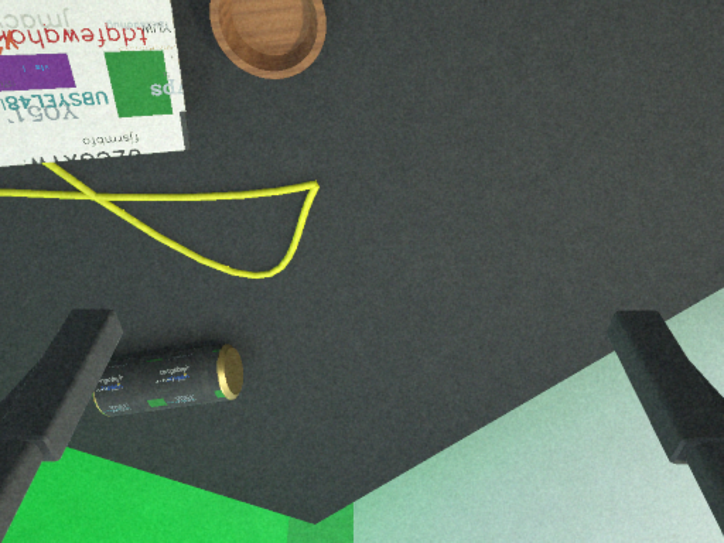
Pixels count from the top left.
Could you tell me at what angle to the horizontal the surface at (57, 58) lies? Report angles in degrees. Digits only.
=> 19
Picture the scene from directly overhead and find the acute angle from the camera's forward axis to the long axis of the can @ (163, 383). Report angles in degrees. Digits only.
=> 78
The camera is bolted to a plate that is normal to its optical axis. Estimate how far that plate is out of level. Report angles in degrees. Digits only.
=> 42
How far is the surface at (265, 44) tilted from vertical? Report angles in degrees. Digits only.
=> 89
